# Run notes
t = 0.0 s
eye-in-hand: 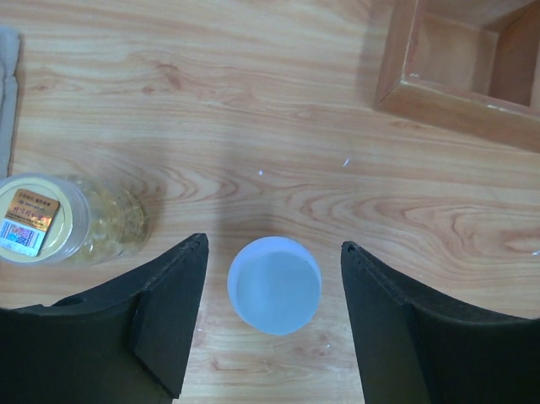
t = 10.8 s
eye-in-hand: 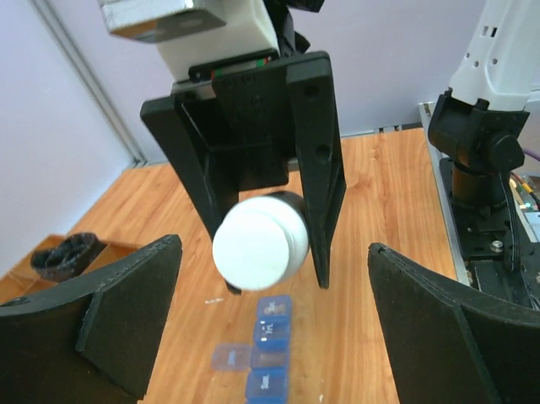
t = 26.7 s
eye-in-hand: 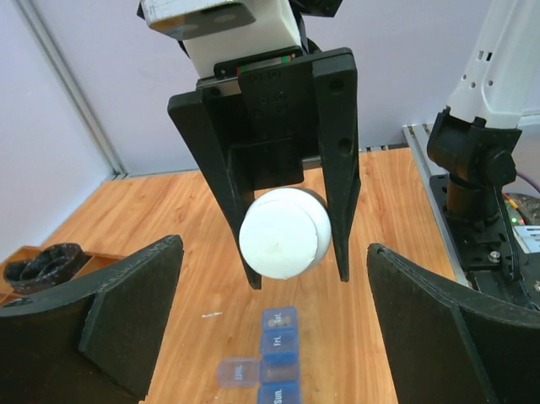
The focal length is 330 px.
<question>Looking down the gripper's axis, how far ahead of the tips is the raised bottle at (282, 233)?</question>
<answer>Roughly 1.0 cm</answer>
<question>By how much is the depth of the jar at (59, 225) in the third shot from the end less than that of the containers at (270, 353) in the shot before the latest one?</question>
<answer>19.9 cm</answer>
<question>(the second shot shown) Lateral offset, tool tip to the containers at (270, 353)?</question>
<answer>Left by 0.5 cm</answer>
